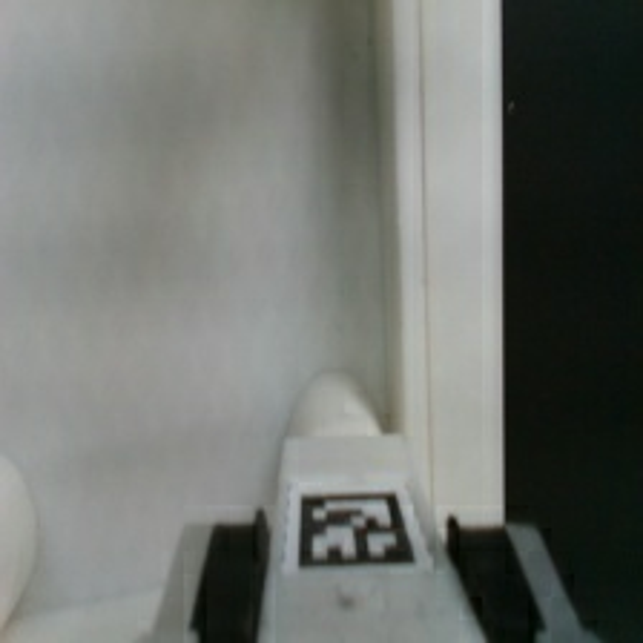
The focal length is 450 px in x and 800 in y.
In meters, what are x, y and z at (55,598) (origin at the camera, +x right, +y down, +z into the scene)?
(-0.091, 0.054, 0.153)

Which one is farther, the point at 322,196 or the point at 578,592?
the point at 578,592

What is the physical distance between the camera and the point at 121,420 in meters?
0.148

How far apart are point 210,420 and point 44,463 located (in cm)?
5.4

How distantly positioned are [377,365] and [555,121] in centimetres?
7.3

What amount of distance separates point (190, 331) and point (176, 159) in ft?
0.101

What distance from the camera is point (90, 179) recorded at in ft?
0.452

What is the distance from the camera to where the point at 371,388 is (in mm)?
153

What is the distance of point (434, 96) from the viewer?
11.7 cm

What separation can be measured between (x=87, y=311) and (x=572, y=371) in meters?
0.162

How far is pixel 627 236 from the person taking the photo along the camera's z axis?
15.5 centimetres

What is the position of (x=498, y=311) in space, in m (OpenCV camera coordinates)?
(0.047, -0.001, 0.125)

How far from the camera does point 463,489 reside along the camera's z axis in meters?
0.131

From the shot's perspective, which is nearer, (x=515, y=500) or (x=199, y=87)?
(x=199, y=87)

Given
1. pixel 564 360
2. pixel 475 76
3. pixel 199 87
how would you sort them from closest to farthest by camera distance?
1. pixel 475 76
2. pixel 199 87
3. pixel 564 360

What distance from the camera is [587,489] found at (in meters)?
0.165

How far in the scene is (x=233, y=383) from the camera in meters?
0.149

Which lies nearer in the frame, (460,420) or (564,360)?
(460,420)

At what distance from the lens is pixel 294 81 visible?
139 mm

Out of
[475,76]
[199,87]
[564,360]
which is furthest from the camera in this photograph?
[564,360]

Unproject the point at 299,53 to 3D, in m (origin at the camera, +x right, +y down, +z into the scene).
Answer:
(-0.008, -0.045, 0.138)

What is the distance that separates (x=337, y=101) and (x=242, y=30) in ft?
0.101

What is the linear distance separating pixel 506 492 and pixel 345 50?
0.338ft
